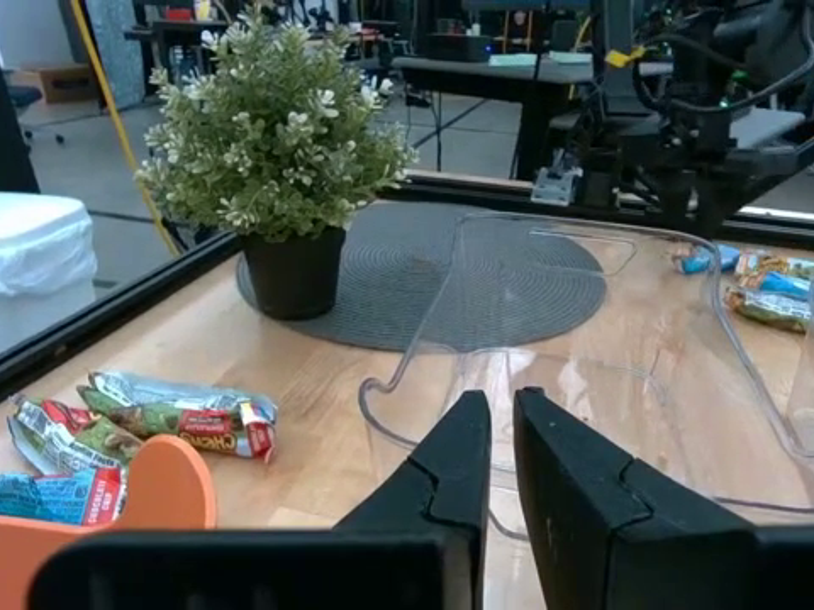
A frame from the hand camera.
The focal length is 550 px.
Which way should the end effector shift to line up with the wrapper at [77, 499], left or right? I'd say left.
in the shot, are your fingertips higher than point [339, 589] Yes.
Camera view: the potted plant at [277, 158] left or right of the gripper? I'm going with left.
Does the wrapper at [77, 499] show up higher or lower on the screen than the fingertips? In the camera image, the wrapper at [77, 499] appears lower than the fingertips.
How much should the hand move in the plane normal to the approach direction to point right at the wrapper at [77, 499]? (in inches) The alignment correction needed for the wrapper at [77, 499] in the gripper's own frame is 7.2 in to the left and 4.5 in down.
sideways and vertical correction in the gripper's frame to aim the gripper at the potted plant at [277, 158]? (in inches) It's 4.9 in to the left and 1.0 in up in the gripper's frame.
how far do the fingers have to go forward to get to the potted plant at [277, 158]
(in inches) The potted plant at [277, 158] is 11.1 in ahead.
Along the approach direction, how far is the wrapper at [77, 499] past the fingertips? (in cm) About 11.2 cm along the axis.
